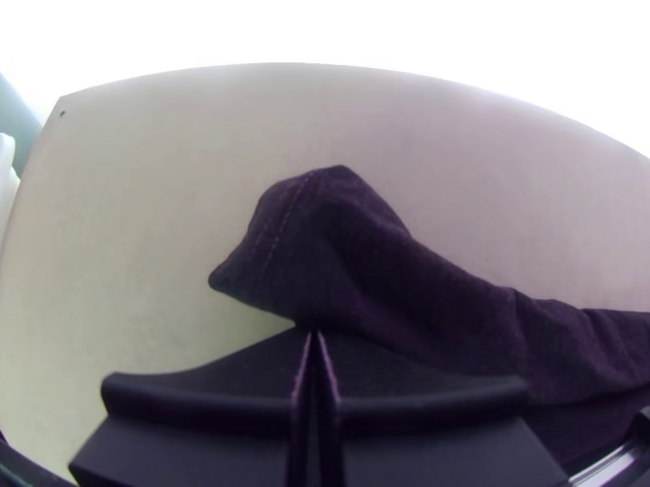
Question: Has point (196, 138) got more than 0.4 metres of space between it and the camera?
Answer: nope

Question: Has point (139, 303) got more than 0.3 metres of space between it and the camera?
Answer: nope

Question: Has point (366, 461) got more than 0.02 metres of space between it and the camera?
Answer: yep

